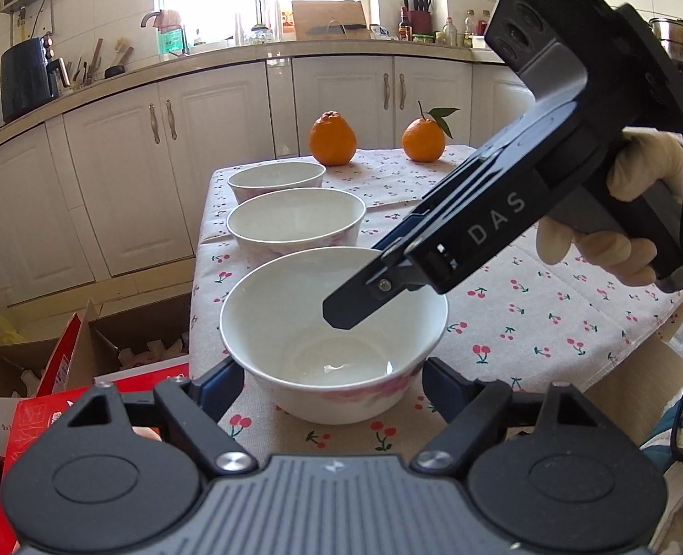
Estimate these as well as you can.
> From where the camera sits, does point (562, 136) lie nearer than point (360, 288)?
yes
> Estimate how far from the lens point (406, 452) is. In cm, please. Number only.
14.6
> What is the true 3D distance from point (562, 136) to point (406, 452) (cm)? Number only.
14.7
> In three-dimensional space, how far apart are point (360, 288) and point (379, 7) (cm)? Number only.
183.0
